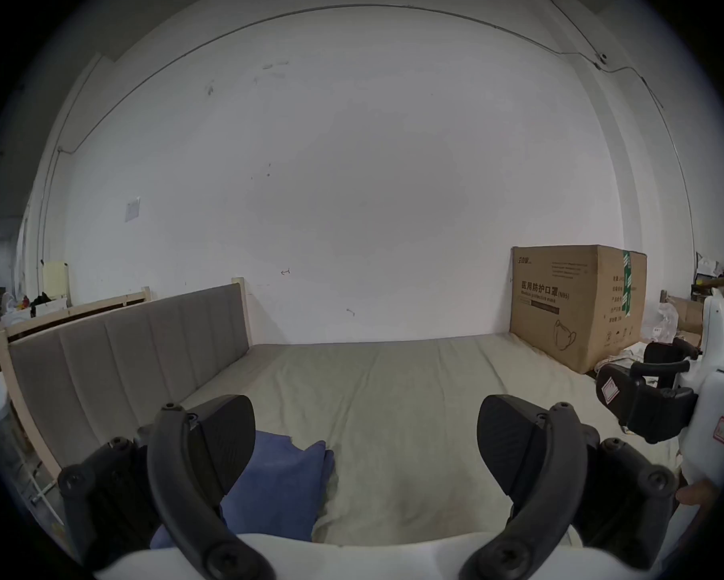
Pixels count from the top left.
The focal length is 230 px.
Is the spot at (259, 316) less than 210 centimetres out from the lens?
Yes.
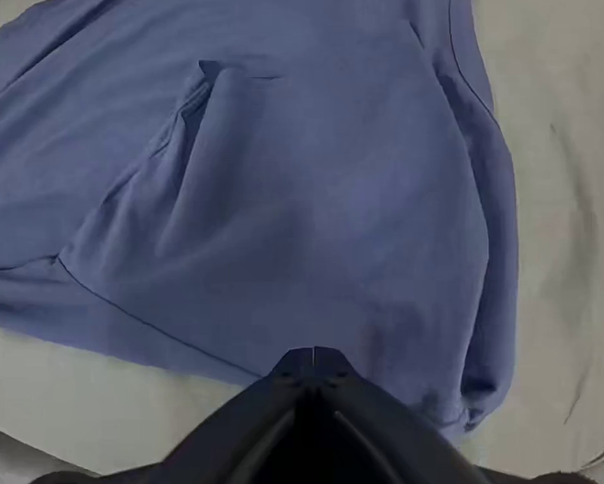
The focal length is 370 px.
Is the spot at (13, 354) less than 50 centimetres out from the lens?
Yes.
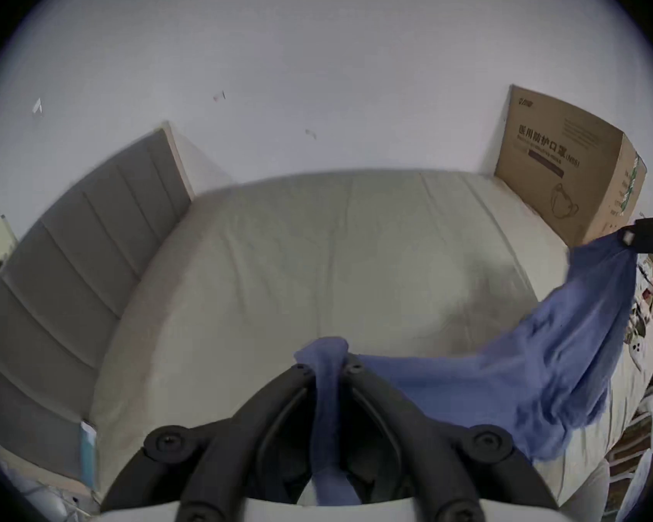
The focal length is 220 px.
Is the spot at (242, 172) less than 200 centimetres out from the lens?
Yes.
